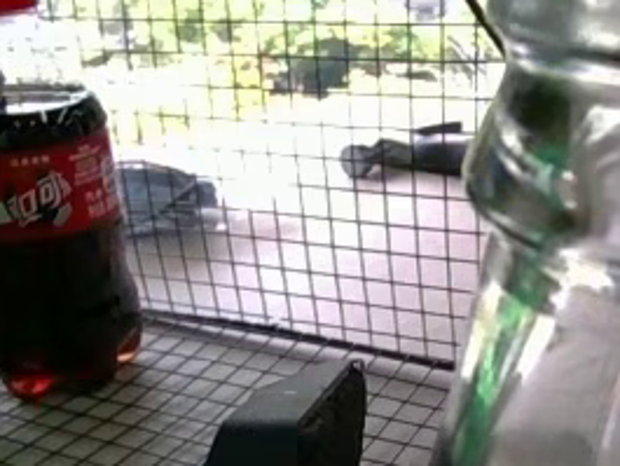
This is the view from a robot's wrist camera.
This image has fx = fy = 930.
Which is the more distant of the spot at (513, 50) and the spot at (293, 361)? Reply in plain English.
Measured from the camera, the farther of the spot at (513, 50) and the spot at (293, 361) is the spot at (293, 361).

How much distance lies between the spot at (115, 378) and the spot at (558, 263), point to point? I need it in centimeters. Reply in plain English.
The estimated distance from the spot at (558, 263) to the spot at (115, 378) is 33.9 cm.

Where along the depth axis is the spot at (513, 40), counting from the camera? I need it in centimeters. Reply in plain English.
The camera sees the spot at (513, 40) at a depth of 6.9 cm.

